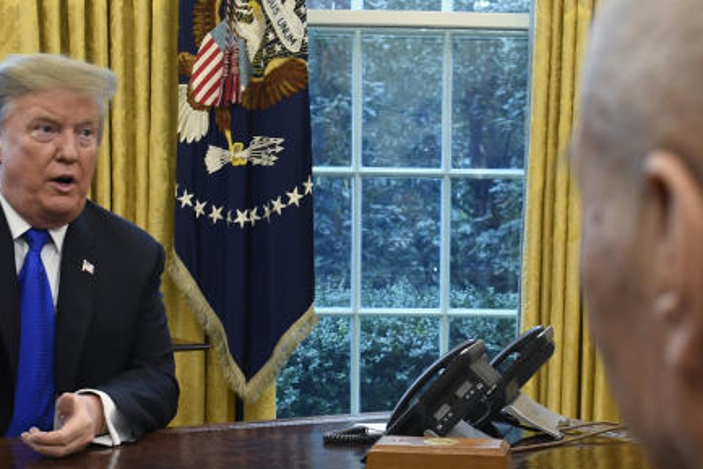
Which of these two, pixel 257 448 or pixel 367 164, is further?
pixel 367 164

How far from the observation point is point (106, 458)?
8.39ft

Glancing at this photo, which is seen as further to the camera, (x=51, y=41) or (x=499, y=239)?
(x=499, y=239)

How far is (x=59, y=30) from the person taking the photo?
4.67 meters

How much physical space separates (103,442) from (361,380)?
2.80 meters

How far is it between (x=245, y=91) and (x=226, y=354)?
3.00ft

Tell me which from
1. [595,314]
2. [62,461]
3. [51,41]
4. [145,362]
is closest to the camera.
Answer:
[595,314]

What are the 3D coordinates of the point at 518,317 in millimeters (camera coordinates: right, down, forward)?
(638, 315, 5236)

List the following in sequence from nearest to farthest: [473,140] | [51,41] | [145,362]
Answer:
1. [145,362]
2. [51,41]
3. [473,140]

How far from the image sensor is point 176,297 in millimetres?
4922

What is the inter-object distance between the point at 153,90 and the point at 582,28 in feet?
5.18

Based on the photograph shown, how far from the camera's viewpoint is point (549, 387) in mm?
5185

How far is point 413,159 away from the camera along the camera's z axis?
5.45 metres

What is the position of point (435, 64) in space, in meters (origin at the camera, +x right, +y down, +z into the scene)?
(0.33, -0.66, 5.42)

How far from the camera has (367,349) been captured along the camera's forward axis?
543 centimetres

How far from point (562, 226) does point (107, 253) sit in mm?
2284

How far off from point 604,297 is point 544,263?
4490 millimetres

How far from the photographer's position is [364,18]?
533 centimetres

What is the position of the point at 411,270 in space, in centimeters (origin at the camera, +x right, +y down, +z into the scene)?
(24, 14, 545)

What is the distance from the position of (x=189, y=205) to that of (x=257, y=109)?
411 millimetres

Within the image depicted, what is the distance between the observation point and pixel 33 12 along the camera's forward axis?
15.1 ft

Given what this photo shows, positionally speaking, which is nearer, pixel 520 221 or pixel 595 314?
pixel 595 314

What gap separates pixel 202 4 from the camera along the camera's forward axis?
4.78 m
